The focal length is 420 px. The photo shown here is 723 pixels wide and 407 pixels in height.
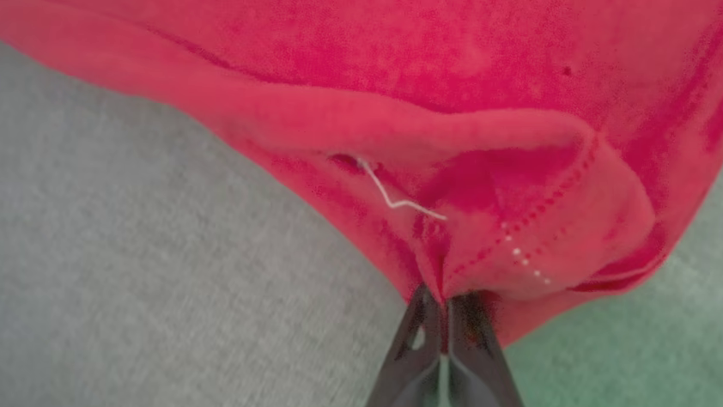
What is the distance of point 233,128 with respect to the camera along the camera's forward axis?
0.380 feet

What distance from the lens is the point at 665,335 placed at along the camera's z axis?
9.0 centimetres

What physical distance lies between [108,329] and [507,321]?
0.118m

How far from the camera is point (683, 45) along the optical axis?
0.264ft

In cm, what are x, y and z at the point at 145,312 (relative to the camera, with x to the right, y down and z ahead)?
(-6.2, 3.2, 13.4)

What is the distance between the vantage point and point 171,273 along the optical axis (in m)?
0.132

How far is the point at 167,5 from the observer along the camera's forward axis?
12.3 centimetres

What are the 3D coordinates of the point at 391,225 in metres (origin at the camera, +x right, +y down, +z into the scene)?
(0.008, 0.005, 0.101)

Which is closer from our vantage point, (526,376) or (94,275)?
(526,376)

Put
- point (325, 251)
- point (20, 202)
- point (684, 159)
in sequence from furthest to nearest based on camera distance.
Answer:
point (20, 202), point (325, 251), point (684, 159)

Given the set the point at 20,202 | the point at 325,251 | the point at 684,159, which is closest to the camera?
the point at 684,159

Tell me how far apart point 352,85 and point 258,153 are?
1.26 inches

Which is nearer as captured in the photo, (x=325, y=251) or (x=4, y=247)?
(x=325, y=251)

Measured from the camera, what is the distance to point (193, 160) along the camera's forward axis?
0.131 metres

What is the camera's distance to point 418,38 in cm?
10.0

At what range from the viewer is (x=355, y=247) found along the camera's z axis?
0.376 feet

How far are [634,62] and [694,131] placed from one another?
0.019 metres

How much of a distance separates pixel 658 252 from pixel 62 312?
170 mm

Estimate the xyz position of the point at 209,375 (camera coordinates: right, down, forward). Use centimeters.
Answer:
(-4.2, 4.9, 12.7)

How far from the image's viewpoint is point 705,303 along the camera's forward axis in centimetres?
8.8

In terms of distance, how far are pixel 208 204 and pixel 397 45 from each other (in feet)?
0.227

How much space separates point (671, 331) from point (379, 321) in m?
0.073

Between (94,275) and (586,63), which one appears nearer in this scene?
(586,63)
